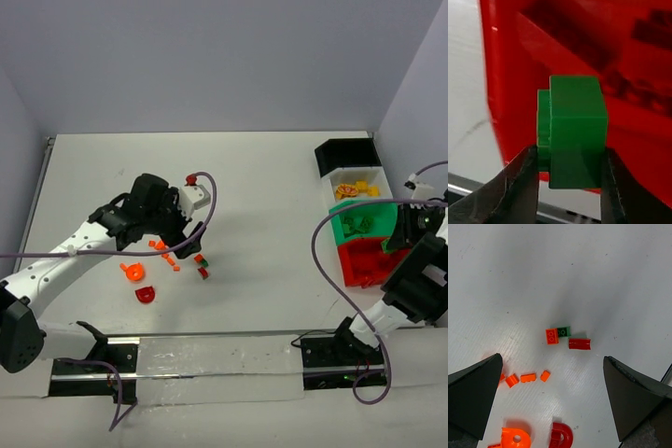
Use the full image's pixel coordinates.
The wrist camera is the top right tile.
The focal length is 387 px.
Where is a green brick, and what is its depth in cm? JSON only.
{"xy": [574, 124], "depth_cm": 12.7}
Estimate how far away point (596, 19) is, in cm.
24.4
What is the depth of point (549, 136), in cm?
13.3
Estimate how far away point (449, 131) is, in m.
0.346
